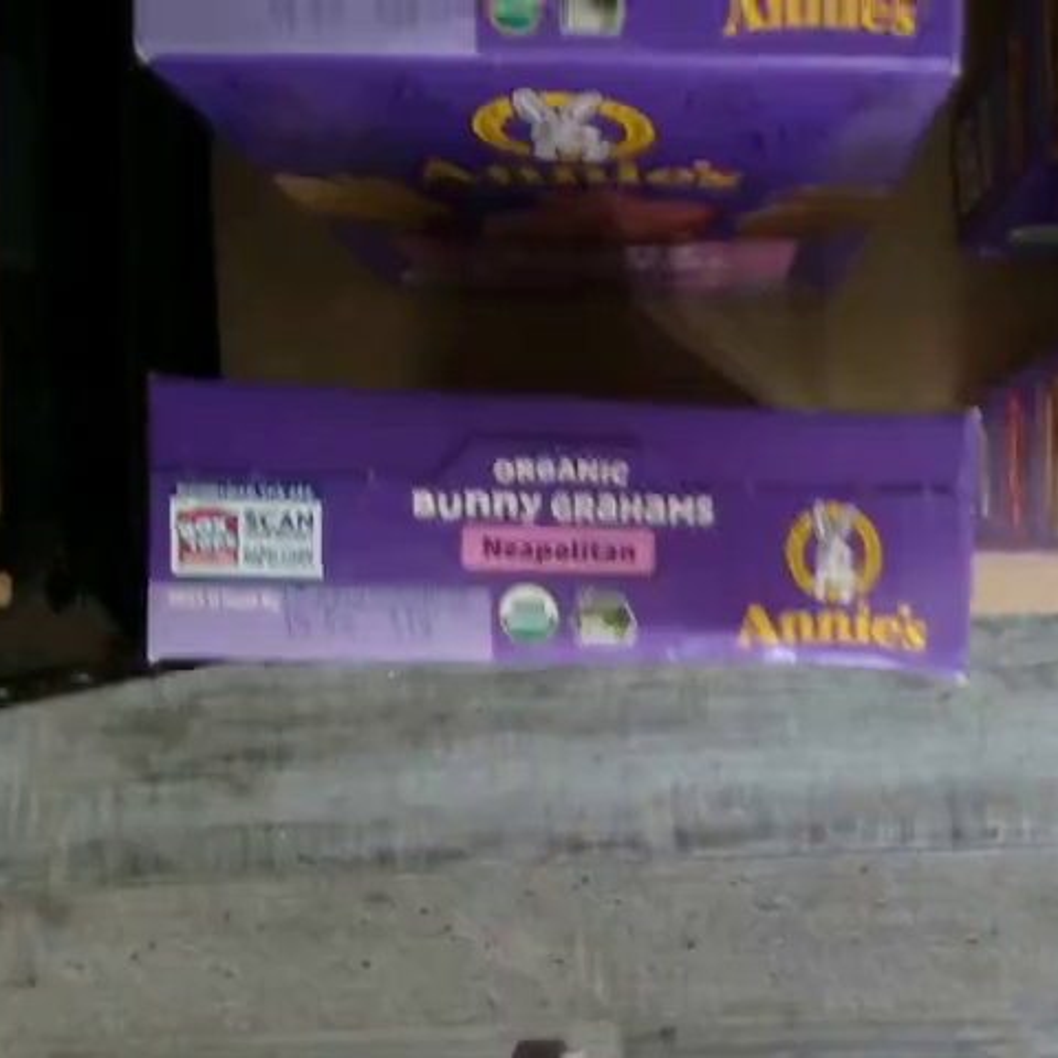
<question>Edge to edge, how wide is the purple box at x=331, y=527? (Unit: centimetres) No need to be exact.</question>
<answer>4</answer>
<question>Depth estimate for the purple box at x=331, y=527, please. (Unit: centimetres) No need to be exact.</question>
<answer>22</answer>
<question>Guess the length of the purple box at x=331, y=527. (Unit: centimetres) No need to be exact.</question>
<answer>13</answer>
